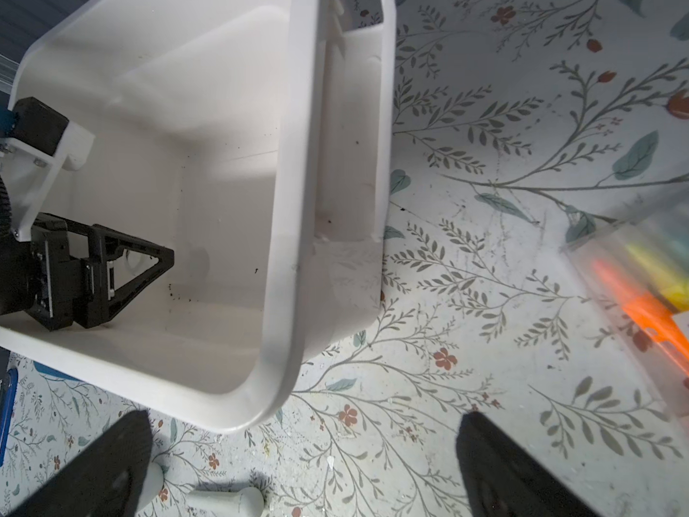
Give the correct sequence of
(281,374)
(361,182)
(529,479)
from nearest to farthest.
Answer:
(529,479), (281,374), (361,182)

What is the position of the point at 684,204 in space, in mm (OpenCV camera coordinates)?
(181, -28, 200)

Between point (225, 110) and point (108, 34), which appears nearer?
point (108, 34)

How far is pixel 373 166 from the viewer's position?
0.474 feet

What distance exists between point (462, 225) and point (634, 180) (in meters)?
0.097

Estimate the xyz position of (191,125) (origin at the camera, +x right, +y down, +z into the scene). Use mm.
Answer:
(-176, -143, 350)

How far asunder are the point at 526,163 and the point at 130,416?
26.4cm

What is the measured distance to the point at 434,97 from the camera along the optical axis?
0.276 meters

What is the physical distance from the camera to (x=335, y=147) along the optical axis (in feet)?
0.483

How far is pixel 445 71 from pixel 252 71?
160 mm

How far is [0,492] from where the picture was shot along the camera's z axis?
0.507 m

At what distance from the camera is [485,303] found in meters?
0.245

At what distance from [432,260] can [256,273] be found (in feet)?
0.570

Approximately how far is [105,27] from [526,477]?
0.334 metres

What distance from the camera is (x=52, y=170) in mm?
206

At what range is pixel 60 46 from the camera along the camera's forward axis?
0.239 m

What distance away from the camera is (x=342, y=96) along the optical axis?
150mm

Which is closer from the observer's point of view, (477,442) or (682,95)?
(477,442)

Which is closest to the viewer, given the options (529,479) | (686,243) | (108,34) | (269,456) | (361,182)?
(529,479)

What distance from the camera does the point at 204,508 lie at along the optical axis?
0.312m

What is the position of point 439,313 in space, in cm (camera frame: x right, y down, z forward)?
(6.9, 3.8, 25.6)

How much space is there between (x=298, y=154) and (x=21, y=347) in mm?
225

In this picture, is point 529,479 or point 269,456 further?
point 269,456
